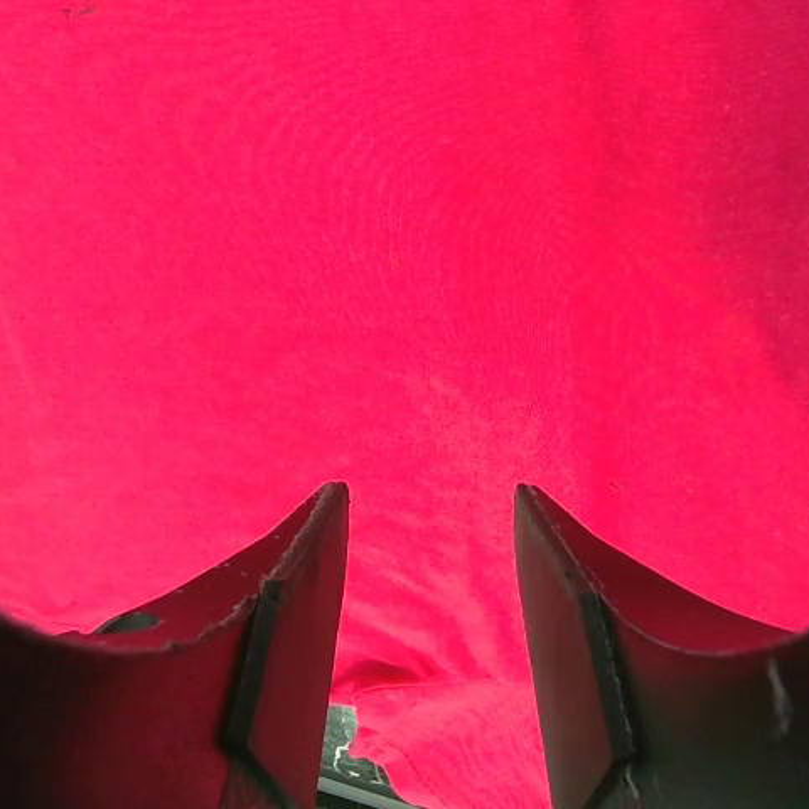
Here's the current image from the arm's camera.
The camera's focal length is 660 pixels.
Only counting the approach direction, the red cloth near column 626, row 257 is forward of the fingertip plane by 8.5 cm.
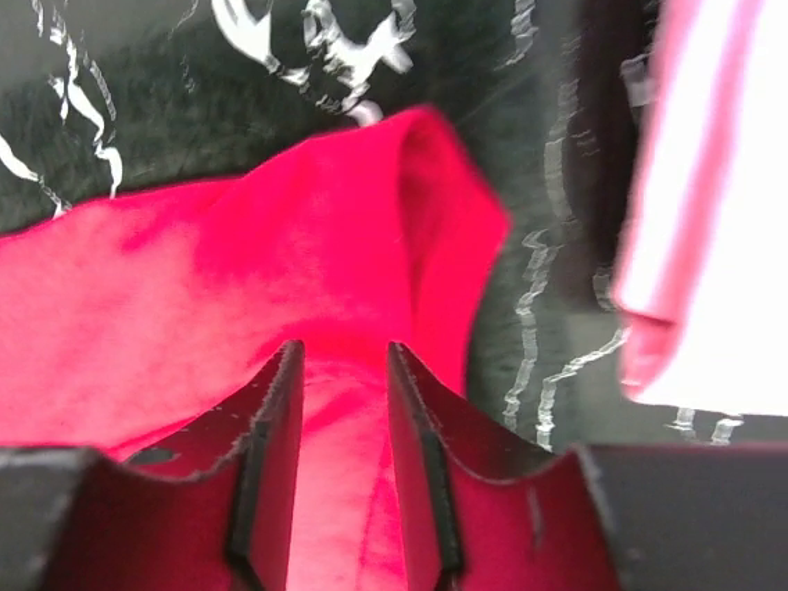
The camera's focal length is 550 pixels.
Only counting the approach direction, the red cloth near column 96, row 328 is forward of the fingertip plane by 2.1 cm.
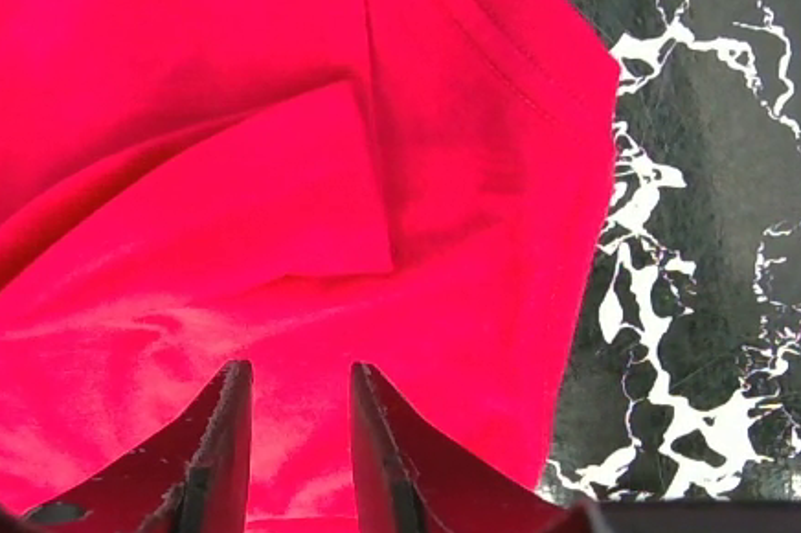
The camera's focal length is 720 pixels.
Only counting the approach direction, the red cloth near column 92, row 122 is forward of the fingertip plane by 8.0 cm.
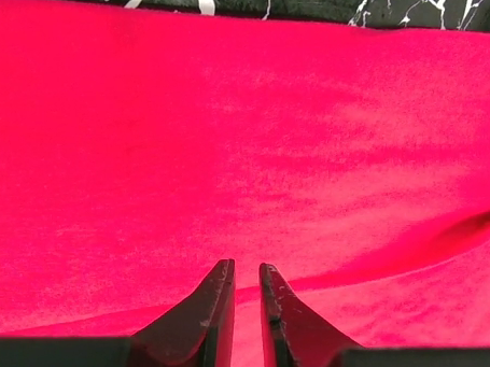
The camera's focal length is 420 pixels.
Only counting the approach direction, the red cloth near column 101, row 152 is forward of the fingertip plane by 4.4 cm.
